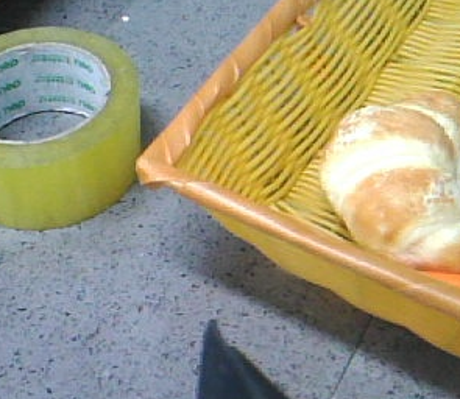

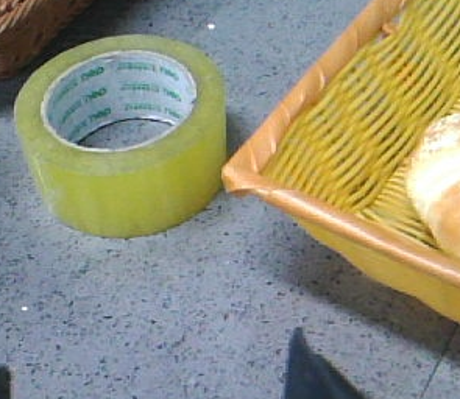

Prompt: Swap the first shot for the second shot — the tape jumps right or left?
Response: right

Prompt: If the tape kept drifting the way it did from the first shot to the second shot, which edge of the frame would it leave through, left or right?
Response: right

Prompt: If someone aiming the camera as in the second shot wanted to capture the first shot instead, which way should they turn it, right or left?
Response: right

